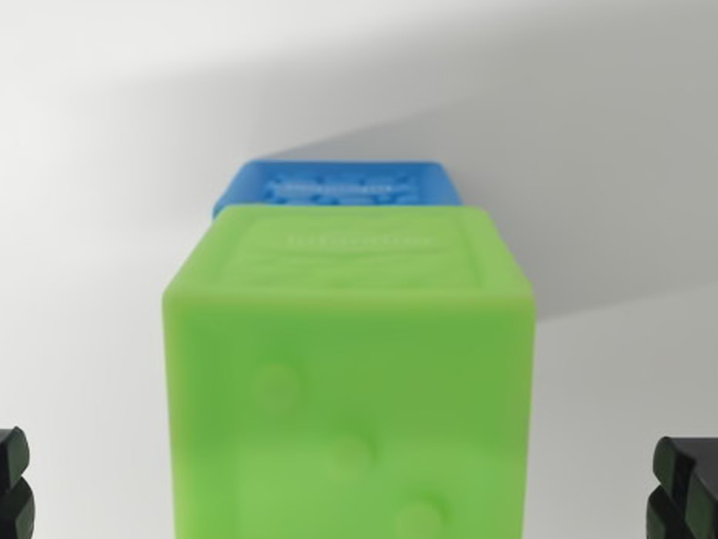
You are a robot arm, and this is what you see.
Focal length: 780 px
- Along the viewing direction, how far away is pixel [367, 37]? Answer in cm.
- 19.9 cm
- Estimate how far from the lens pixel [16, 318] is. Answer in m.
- 0.223 m
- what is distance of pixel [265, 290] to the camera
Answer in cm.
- 11.3 cm
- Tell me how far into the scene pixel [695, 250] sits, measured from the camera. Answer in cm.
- 21.7 cm
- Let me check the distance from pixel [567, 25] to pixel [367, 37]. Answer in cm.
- 5.1 cm
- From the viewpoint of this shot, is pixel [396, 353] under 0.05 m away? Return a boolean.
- False
